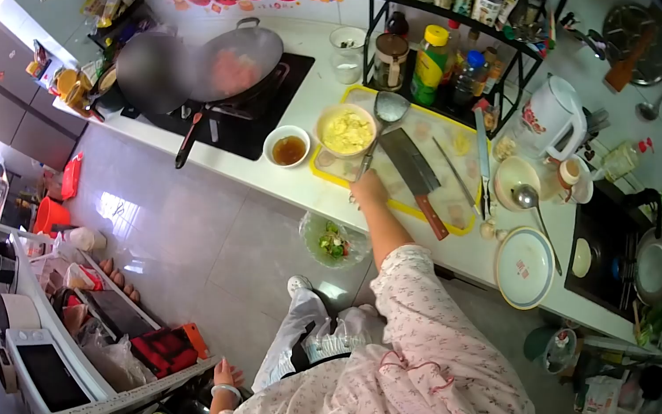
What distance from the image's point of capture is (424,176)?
0.643 meters

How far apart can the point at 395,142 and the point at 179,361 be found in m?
1.355

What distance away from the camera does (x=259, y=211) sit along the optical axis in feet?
4.783

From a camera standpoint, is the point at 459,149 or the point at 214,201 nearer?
the point at 459,149

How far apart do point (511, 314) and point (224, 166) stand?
1598 mm

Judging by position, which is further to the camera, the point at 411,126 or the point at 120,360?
the point at 120,360

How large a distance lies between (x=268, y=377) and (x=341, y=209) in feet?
1.359

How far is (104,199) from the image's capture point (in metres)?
3.146

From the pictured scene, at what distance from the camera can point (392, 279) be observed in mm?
349

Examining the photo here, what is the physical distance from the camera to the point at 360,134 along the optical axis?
0.621 meters

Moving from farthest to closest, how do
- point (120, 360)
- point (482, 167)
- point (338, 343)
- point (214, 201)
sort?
point (214, 201), point (120, 360), point (482, 167), point (338, 343)

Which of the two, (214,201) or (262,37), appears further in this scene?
(214,201)

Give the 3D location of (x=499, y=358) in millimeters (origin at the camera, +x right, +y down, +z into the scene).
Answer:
(157, 135, 183)

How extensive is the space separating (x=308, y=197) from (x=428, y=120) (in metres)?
0.387

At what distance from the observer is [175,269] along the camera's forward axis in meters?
1.493

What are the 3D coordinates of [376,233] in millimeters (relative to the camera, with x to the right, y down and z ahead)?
(79, 46, 461)

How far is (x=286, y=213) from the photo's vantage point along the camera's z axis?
4.744 ft

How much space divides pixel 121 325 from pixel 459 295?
1756mm

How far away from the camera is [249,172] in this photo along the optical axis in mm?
711

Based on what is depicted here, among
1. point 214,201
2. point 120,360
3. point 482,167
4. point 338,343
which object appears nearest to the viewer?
point 338,343

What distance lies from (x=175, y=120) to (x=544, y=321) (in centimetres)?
208.3

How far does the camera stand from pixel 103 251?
1528 millimetres

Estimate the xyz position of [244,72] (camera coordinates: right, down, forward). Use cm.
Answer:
(-25.1, -40.3, 70.9)
